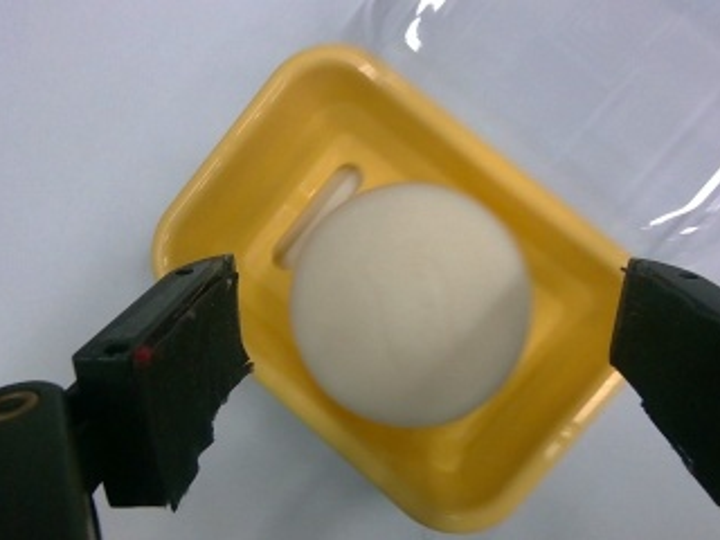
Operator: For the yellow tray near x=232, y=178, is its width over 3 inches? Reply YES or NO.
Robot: YES
